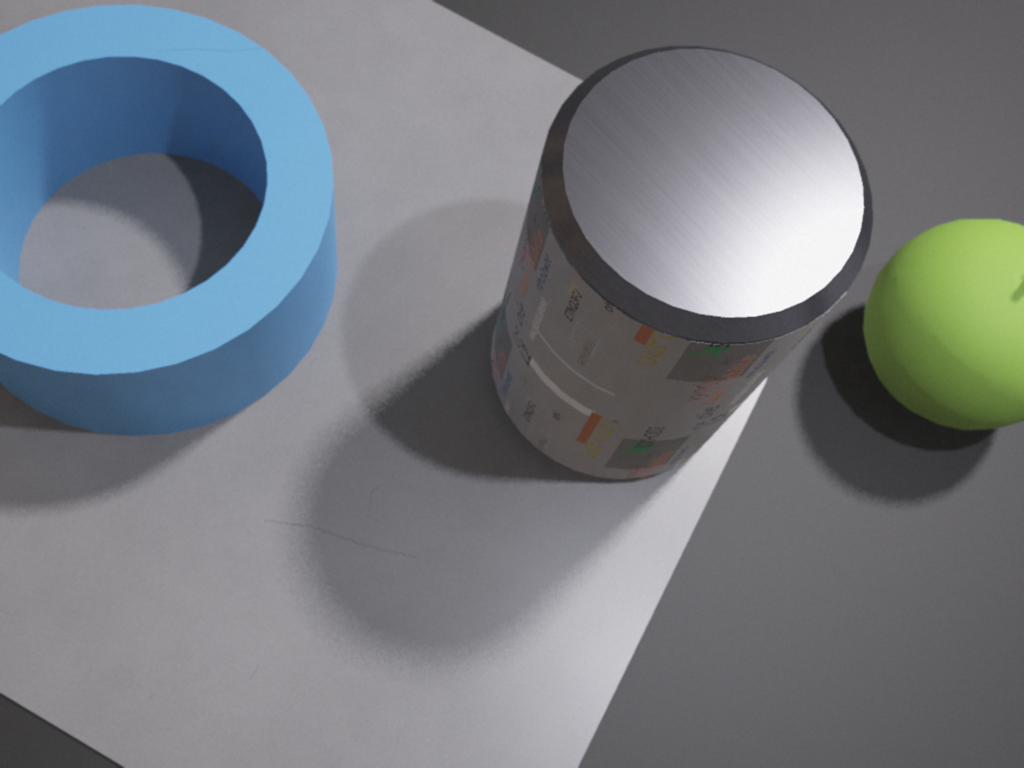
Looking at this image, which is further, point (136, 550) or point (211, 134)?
point (211, 134)

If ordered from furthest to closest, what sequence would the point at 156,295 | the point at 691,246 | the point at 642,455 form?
1. the point at 156,295
2. the point at 642,455
3. the point at 691,246

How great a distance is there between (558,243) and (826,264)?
0.185 feet

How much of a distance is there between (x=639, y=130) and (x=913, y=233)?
17.1cm

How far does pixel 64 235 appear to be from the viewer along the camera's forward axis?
13.02 inches

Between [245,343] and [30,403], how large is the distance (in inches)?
2.82

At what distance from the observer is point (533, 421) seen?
1.005ft

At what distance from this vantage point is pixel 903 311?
0.310 metres

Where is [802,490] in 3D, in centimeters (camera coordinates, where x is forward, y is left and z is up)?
(33.2, -8.8, -3.2)

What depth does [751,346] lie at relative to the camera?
229 millimetres

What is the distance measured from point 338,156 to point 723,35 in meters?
0.145

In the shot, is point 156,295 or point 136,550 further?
point 156,295

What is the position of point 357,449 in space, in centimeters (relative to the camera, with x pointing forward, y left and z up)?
(31.8, 4.5, -1.9)

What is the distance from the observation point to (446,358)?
0.332 m

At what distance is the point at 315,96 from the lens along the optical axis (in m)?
0.359

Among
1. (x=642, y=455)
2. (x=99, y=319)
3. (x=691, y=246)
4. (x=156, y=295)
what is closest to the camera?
(x=691, y=246)

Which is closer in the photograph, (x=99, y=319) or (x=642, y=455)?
(x=99, y=319)

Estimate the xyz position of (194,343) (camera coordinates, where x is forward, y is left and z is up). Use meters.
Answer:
(0.273, 0.079, 0.010)

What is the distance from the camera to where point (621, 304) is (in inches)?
8.87

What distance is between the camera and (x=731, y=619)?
31.5 cm

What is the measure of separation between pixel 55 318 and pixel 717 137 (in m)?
0.164

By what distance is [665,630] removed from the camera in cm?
31.1

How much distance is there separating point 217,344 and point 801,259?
5.57 inches
